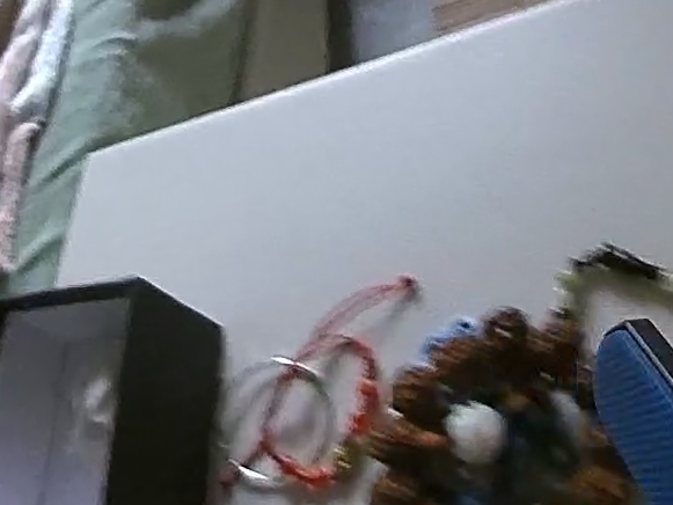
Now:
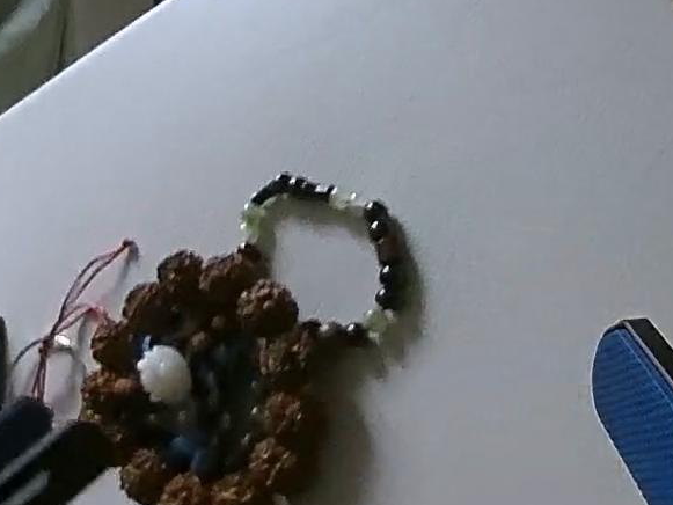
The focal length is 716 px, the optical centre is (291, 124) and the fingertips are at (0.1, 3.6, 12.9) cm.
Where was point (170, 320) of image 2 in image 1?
[480, 376]
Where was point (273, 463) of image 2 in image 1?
out of view
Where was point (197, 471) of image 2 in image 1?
out of view
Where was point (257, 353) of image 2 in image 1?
[568, 423]
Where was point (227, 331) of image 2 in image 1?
[545, 397]
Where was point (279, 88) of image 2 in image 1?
[603, 155]
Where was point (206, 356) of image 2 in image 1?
[520, 419]
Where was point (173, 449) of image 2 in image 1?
out of view
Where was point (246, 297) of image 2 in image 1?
[578, 365]
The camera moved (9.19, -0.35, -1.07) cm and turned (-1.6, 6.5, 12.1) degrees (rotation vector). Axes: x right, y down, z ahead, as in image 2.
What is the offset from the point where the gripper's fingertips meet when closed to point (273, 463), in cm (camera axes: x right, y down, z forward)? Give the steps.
Same point in image 1: out of view, so can't triangulate
Estimated depth ≈ 19.6 cm
Right of the camera ≈ -0.5 cm
Down from the camera ≈ 10.1 cm
From the fingertips = (right, down, depth) − fingertips = (-0.5, 10.1, 19.6) − (0.1, 3.6, 12.9) = (-0.6, 6.5, 6.7) cm
Between the fingers? no
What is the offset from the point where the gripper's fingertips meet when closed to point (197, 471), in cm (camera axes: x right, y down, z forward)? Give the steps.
Same point in image 1: out of view, so can't triangulate
Estimated depth ≈ 20.5 cm
Right of the camera ≈ -3.0 cm
Down from the camera ≈ 10.9 cm
From the fingertips = (right, down, depth) − fingertips = (-3.0, 10.9, 20.5) − (0.1, 3.6, 12.9) = (-3.1, 7.3, 7.6) cm
Between the fingers? no
